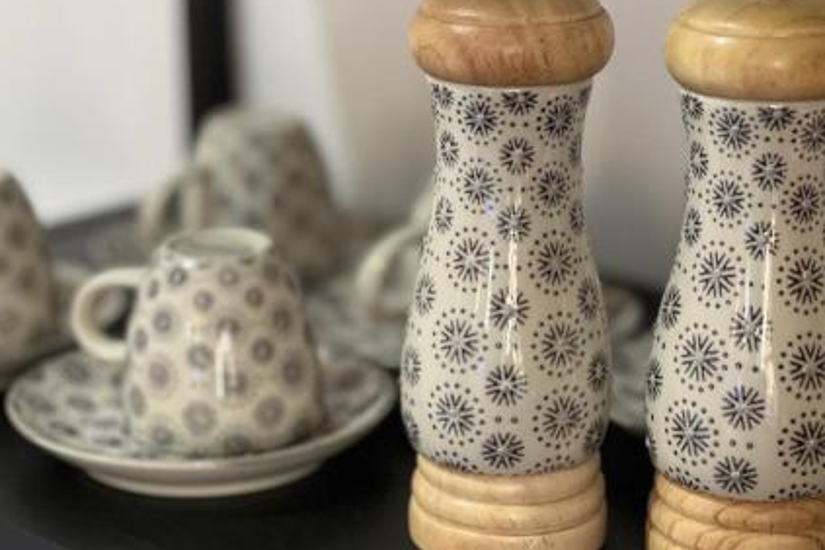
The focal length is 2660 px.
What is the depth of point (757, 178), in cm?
74.2
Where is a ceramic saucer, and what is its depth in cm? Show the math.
Pixel: (127, 465)
Opposite edges: (14, 426), (365, 433)
Apparent size = sqrt((365 - 14)**2 + (433 - 426)**2) = 351 px
Actual size ~ 11.6 cm
Distance = focal length * actual size / apparent size = 2660 * 11.6 / 351 = 87.9 cm
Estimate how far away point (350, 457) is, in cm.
88.2
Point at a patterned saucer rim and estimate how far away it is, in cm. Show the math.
Pixel: (219, 465)
Opposite edges: (20, 433), (383, 418)
Apparent size = sqrt((383 - 20)**2 + (433 - 418)**2) = 363 px
Actual size ~ 11.6 cm
Distance = focal length * actual size / apparent size = 2660 * 11.6 / 363 = 85.0 cm
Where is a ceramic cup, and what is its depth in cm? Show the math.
Pixel: (211, 346)
Opposite edges: (143, 268), (293, 441)
Apparent size = sqrt((293 - 143)**2 + (441 - 268)**2) = 229 px
Actual size ~ 7.3 cm
Distance = focal length * actual size / apparent size = 2660 * 7.3 / 229 = 84.8 cm
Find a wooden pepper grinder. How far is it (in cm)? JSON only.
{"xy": [757, 297], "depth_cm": 74.8}
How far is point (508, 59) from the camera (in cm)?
74.4
